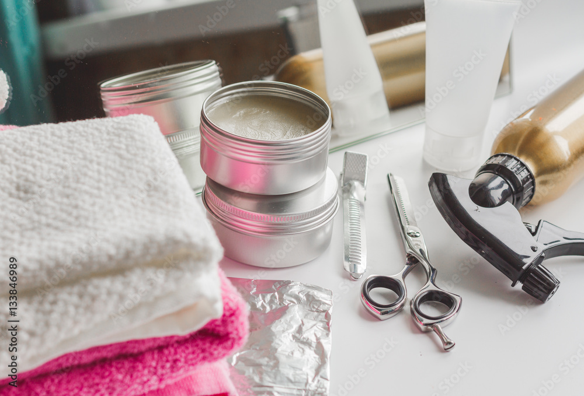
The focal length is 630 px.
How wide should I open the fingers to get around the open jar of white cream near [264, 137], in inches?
3.2 in.

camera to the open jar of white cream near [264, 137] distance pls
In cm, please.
40.4 cm.

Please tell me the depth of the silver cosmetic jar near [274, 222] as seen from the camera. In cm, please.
39.0 cm.

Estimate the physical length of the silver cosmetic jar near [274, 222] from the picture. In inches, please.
3.0 in.

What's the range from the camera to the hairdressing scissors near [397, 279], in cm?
39.7 cm.

